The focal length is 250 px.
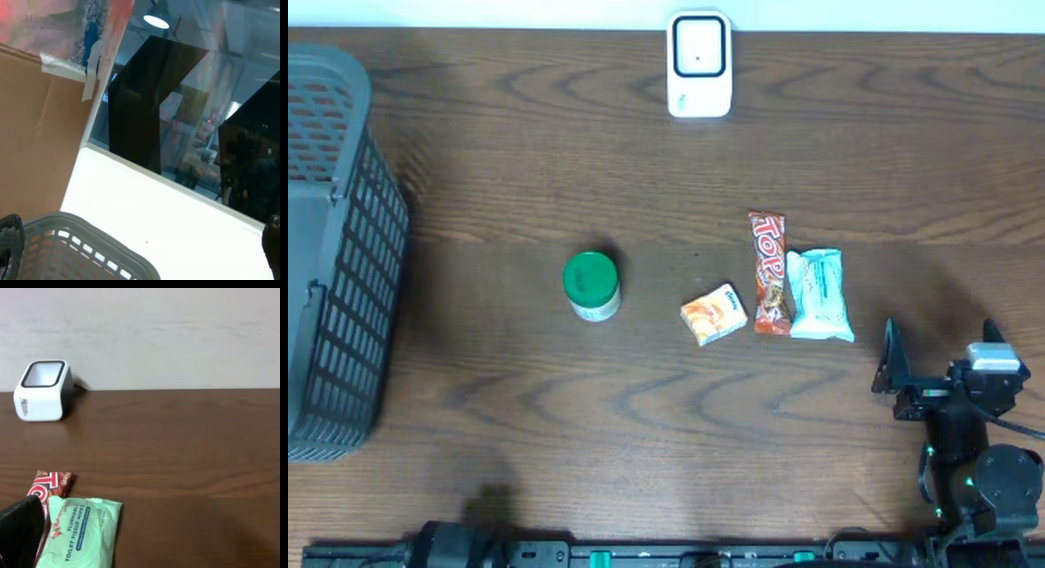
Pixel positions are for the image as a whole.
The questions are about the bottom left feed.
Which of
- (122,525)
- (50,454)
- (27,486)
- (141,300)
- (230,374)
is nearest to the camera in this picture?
(122,525)

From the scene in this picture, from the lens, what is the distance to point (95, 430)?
0.463m

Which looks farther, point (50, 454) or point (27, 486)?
point (50, 454)

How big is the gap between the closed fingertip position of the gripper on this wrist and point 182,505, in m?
0.218

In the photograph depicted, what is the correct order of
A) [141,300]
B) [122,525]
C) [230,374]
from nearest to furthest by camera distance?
[122,525] → [141,300] → [230,374]

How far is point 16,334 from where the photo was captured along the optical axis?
57.3cm

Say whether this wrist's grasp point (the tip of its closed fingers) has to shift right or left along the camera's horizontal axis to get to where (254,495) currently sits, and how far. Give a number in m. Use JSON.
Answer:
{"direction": "right", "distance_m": 0.133}

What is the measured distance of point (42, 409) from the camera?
0.488 metres

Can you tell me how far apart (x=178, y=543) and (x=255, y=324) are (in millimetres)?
465

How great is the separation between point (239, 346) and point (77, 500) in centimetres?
45.8

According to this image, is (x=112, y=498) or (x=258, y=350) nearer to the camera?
(x=112, y=498)

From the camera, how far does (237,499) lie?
30.0cm

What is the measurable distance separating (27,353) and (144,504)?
462mm

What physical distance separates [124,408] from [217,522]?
1.031 feet

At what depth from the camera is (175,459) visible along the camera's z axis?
0.375 metres

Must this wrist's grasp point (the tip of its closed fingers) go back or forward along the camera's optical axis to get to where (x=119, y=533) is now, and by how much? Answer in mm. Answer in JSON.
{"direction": "forward", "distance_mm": 182}

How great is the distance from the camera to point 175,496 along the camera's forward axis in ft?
1.029

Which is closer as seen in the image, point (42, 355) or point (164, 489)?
point (164, 489)

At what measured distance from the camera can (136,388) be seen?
60.7 centimetres

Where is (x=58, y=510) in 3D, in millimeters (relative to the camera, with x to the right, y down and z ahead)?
(-84, 86, 271)

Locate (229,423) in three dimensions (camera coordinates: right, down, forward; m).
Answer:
(0.164, -0.008, 0.448)

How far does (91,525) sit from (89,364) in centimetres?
41.7

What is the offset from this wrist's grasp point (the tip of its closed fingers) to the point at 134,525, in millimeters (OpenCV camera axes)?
(-16, 75, 190)

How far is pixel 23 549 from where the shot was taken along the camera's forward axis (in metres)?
0.085

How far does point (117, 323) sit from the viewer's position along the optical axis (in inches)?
21.16

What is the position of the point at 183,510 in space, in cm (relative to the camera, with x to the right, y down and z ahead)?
(5.1, 9.8, 29.4)

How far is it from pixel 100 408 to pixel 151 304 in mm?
238
